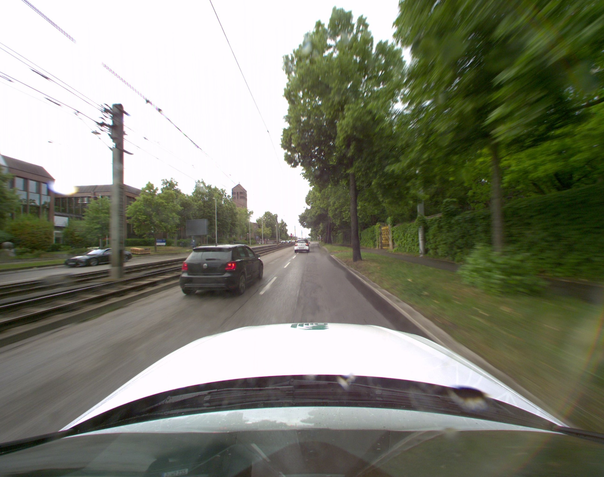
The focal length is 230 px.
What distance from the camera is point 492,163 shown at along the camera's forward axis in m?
5.31

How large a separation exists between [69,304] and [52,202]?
120 ft

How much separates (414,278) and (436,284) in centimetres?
74

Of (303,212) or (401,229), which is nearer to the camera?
(401,229)

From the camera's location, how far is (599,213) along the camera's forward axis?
581 cm

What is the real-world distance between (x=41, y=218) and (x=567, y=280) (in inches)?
1671

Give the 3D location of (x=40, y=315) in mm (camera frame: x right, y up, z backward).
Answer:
(-5383, -1557, -4581)

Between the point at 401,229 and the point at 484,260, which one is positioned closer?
the point at 484,260

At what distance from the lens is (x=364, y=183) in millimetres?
11930

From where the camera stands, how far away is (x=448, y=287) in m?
5.60

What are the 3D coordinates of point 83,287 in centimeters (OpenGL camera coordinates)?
(-758, -168, -768)

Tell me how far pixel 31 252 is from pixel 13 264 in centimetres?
704

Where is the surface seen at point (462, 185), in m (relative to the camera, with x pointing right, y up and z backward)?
(24.87, 8.16, -36.04)

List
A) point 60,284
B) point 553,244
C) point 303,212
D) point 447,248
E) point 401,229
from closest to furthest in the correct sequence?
1. point 553,244
2. point 60,284
3. point 447,248
4. point 401,229
5. point 303,212

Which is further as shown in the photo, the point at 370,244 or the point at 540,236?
the point at 370,244

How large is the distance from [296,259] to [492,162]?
12926 millimetres

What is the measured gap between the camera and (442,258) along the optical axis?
1259 cm

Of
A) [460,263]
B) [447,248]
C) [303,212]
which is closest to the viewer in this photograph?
[460,263]

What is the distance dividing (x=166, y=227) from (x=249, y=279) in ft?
97.8

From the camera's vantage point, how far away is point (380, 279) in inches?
282

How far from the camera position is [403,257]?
14.6m

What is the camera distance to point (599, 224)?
5.84 meters

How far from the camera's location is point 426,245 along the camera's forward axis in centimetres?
1450
